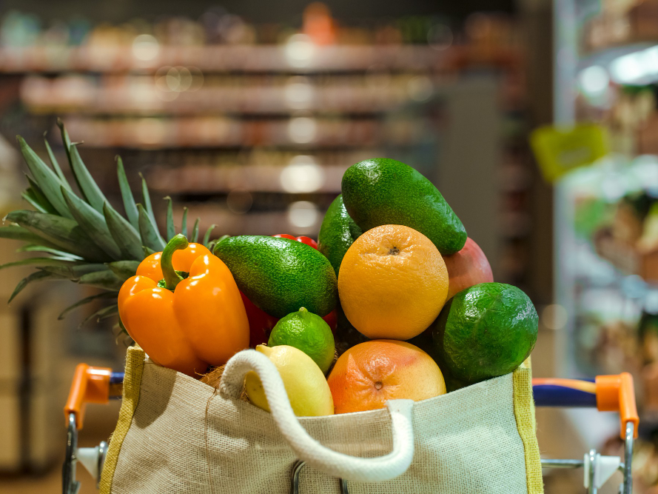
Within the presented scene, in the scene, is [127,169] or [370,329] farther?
[127,169]

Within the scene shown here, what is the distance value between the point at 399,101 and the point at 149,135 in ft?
8.65

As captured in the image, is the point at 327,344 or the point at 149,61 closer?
the point at 327,344

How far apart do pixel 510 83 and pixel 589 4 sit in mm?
3757

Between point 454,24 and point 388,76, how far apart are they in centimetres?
111

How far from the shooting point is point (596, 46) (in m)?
2.70

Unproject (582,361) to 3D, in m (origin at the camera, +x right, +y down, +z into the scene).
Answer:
(1.31, 0.59, 3.51)

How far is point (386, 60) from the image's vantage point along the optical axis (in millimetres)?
7130

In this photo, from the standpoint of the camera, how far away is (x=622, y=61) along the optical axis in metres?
3.06

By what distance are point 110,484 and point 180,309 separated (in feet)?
0.69

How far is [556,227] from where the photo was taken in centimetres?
411

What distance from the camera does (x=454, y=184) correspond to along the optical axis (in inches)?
128

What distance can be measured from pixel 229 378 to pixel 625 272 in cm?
220

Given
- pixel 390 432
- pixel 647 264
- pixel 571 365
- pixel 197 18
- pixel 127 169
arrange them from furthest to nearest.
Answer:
pixel 197 18
pixel 127 169
pixel 571 365
pixel 647 264
pixel 390 432

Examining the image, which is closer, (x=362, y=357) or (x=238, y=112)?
(x=362, y=357)

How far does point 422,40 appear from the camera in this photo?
7.20 metres

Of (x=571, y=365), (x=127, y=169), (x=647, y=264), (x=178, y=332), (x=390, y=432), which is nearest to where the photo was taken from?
(x=390, y=432)

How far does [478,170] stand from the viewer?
3.25 m

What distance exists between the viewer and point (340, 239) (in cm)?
84

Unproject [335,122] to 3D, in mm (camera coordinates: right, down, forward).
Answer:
(72, -1330, 7289)

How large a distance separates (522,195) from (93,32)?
488 centimetres

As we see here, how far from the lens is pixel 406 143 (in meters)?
3.91

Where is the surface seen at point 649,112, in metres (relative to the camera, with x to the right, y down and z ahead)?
(1.18, -0.50, 2.48)
